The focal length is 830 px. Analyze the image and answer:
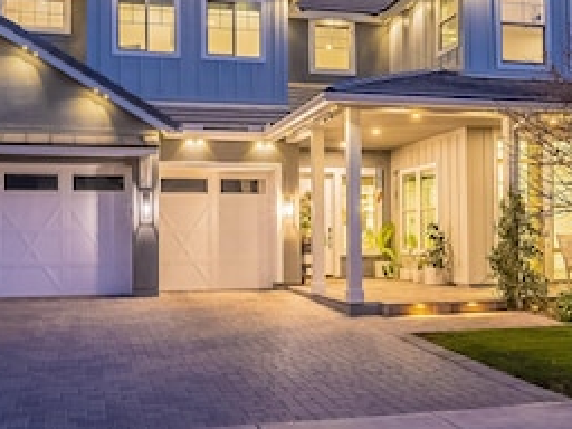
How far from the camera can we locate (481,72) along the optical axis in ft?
54.1

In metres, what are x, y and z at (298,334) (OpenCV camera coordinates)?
(0.18, 1.66, 11.55)

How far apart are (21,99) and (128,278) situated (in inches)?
158

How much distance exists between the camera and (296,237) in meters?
18.3

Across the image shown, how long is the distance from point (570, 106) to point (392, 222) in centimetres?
847

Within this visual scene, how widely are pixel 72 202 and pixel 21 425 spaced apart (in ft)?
33.8

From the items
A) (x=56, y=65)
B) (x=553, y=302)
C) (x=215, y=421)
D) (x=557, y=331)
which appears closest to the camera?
(x=215, y=421)

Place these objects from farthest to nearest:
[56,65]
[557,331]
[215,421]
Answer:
[56,65] > [557,331] > [215,421]

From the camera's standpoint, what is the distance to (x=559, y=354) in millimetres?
9487

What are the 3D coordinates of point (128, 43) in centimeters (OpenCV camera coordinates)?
(-345, -377, 1840)

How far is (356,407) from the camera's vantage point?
286 inches

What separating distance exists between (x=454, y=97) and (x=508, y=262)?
2915 millimetres

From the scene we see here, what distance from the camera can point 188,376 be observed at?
8738 millimetres

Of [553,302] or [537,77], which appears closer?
[553,302]

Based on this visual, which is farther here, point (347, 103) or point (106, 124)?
point (106, 124)

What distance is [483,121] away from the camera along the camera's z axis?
1593 centimetres

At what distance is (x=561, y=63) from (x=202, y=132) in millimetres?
7455

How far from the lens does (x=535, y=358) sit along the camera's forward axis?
9240 millimetres

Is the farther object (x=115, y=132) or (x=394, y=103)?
(x=115, y=132)

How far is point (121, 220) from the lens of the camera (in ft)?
55.6

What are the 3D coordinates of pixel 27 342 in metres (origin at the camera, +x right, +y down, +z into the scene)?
(-3.35, 1.67, 11.00)

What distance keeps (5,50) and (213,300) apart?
616cm

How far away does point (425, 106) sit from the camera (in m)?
13.5
